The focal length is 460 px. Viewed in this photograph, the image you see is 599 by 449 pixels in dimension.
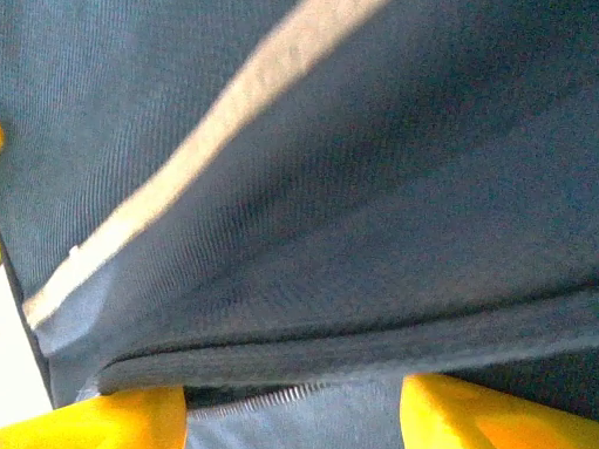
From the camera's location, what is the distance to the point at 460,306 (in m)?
0.072

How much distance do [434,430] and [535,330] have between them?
0.96 inches

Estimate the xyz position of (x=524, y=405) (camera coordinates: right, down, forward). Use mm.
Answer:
(37, 29, 75)

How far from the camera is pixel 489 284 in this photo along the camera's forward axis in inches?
2.79

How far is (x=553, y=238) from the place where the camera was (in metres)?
0.067

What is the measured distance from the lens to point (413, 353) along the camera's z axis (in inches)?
2.88

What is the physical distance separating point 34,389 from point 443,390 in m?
0.475

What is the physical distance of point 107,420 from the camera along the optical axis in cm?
7.1

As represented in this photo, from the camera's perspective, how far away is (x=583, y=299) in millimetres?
64

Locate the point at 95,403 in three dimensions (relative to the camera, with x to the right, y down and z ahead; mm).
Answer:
(-35, 31, 77)

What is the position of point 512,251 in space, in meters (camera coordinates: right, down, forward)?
(0.032, 0.004, 0.070)

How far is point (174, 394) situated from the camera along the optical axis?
0.086 meters

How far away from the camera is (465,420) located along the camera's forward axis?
7.1 centimetres

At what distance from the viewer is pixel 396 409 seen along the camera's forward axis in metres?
0.100
